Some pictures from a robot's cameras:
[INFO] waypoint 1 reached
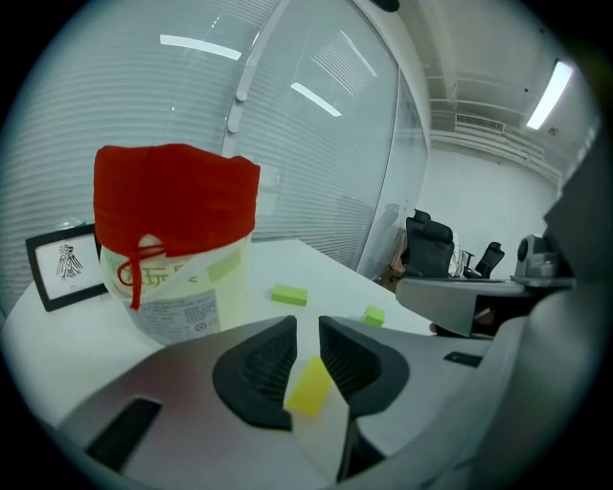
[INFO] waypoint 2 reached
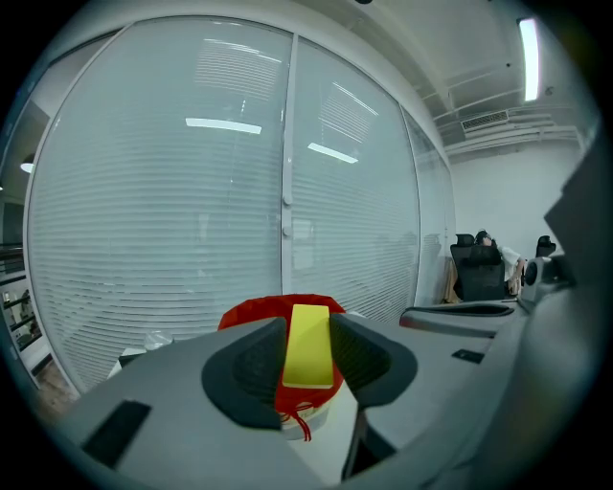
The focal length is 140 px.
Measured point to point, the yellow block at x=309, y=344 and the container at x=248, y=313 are 162 mm apart.
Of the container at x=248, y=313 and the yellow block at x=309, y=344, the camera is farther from the container.
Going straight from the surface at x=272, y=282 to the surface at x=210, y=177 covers 353 mm.
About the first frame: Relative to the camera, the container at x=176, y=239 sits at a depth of 76 mm.
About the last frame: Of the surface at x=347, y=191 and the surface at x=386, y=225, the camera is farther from the surface at x=386, y=225.
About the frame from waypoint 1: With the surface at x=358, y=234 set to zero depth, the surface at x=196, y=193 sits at -968 mm.
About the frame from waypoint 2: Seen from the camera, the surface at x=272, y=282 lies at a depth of 429 mm.
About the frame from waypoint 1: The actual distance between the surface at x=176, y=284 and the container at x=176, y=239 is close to 38 mm.
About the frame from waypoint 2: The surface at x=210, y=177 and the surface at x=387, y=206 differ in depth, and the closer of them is the surface at x=210, y=177.
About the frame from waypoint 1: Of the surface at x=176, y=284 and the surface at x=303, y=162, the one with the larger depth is the surface at x=303, y=162.
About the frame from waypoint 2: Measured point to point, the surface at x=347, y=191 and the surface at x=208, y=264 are 550 mm apart.
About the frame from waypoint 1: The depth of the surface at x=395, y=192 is 1289 mm.
